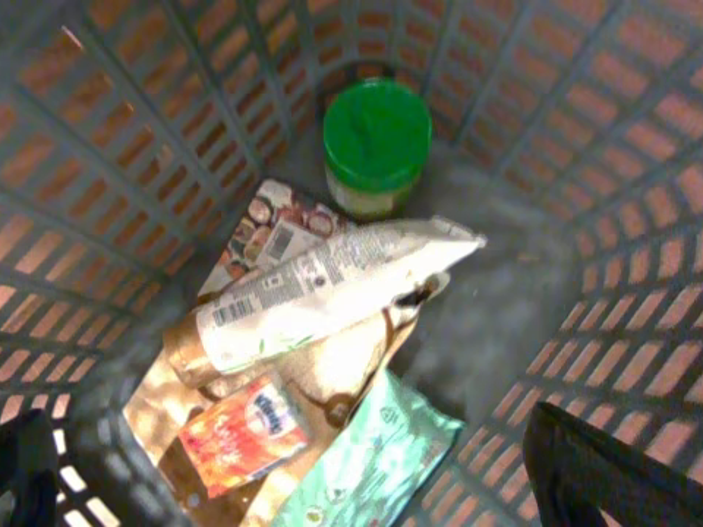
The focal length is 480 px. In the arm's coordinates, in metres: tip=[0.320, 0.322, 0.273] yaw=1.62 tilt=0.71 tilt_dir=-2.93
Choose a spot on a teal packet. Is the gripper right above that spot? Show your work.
Teal packet: at (355, 491)
Where the gripper would land: (337, 396)
Offset right in the image ≈ 0.010 m
Offset up in the image ≈ -0.052 m
Image right, in the arm's axes = (cos(yaw), sin(yaw)) = (cos(1.62), sin(1.62)) = (-0.049, 0.999)
Image up, in the arm's axes = (-sin(yaw), cos(yaw)) = (-0.999, -0.049)
Move = offset right * image right + offset up * image up = 0.010 * (-0.049, 0.999) + (-0.052) * (-0.999, -0.049) = (0.051, 0.013) m
New position = tip + move = (0.320, 0.322) + (0.051, 0.013) = (0.371, 0.335) m
Length of the move = sqrt(0.051^2 + 0.013^2) = 0.053 m
Lined up (within 0.02 m)? 0.053 >= 0.02, so no
